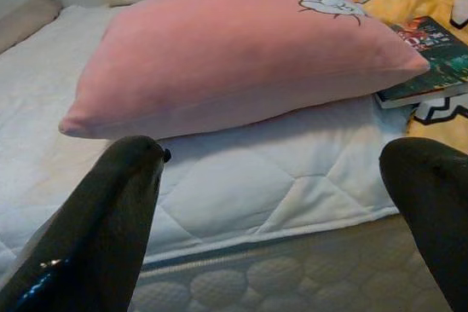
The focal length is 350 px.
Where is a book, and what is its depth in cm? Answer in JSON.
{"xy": [458, 72], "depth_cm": 39.3}
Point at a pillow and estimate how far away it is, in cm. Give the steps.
Pixel: (211, 59)
Edge pixels: (79, 81), (390, 29)
Size in the image = √((390 - 79)² + (81 - 29)²) = 315 px
Actual size ≈ 31.8 cm
Distance = focal length · actual size / size in the image = 350 · 31.8 / 315 = 35.3 cm
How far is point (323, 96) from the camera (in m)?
0.361
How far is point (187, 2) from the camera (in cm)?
39.9
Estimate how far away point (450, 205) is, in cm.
7.3
